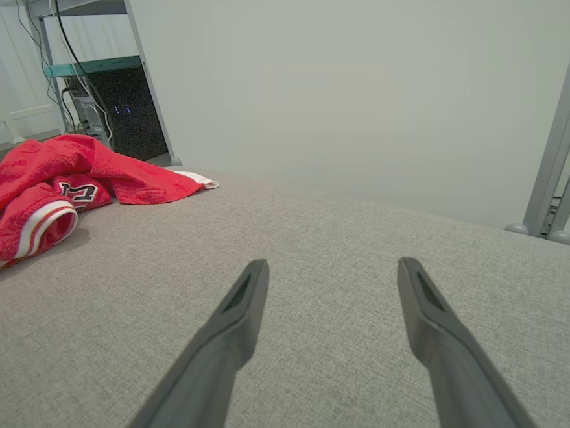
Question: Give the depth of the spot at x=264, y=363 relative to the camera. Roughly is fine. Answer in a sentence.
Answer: The distance between the lens and the spot at x=264, y=363 is 18 cm.

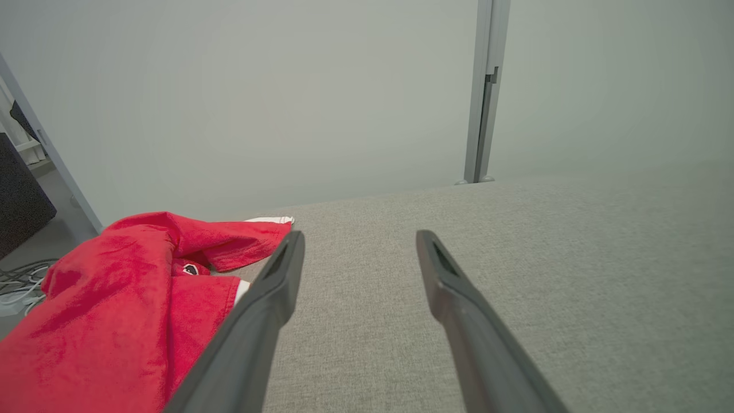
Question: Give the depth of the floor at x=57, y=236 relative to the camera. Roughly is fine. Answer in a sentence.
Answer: The distance between the lens and the floor at x=57, y=236 is 105 cm.

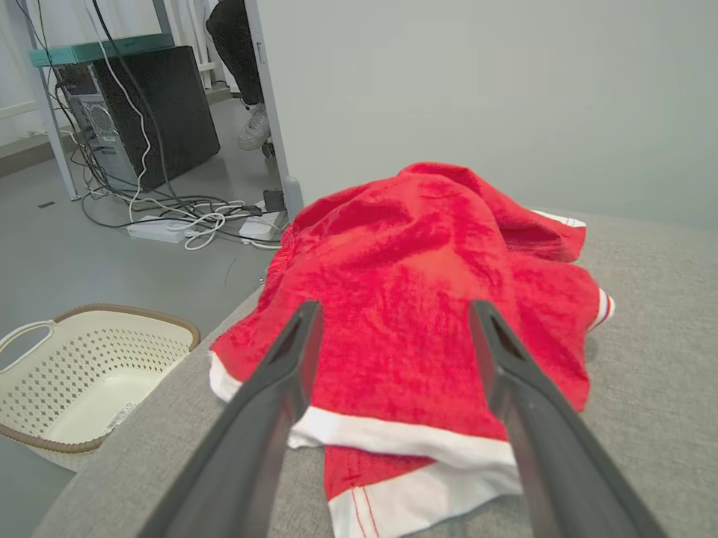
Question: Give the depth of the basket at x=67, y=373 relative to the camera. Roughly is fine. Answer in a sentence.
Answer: The distance between the lens and the basket at x=67, y=373 is 62 cm.

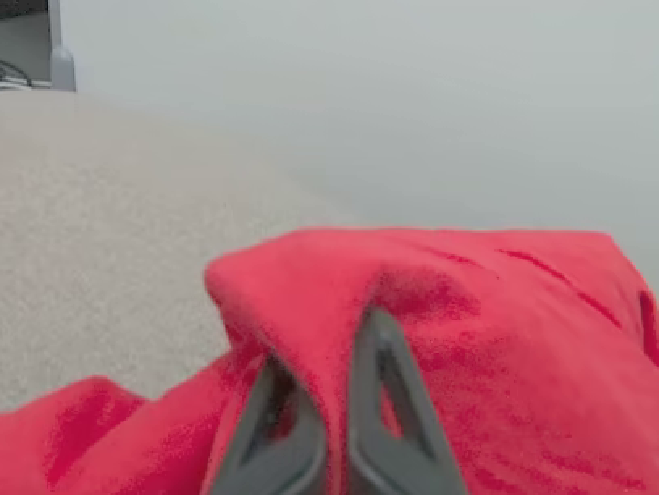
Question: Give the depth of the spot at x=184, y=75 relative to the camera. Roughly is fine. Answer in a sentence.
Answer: The distance between the lens and the spot at x=184, y=75 is 93 cm.

